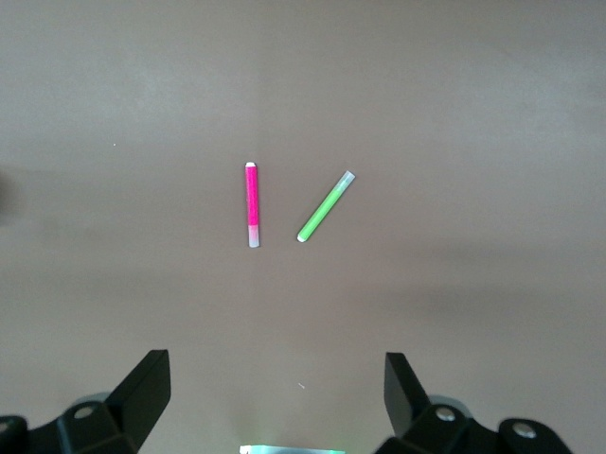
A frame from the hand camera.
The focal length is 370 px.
The distance from the fingertips to the lime green pen @ <347, 177> is 42.8 centimeters.
